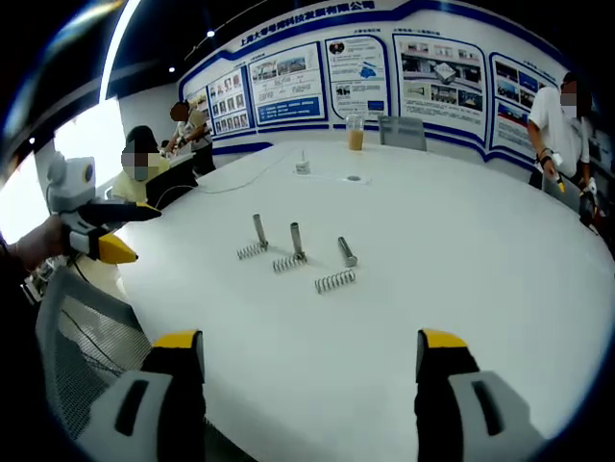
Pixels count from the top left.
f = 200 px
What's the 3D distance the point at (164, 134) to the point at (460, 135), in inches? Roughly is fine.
209 in

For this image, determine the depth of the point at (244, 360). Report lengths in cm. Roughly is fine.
18 cm

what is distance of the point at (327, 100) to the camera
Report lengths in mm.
1970 mm

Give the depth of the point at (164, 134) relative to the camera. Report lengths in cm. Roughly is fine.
324 cm

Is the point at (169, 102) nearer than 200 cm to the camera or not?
No

